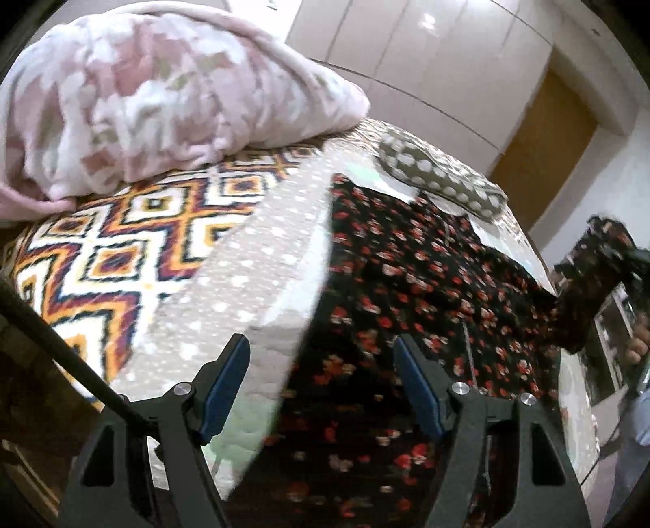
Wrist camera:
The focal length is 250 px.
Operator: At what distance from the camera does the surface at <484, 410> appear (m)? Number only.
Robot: 0.058
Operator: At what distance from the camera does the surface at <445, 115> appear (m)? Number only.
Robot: 1.652
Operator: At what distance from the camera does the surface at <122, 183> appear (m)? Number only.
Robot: 0.305
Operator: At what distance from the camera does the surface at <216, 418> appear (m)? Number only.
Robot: 0.069
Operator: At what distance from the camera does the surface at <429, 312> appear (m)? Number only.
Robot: 0.308
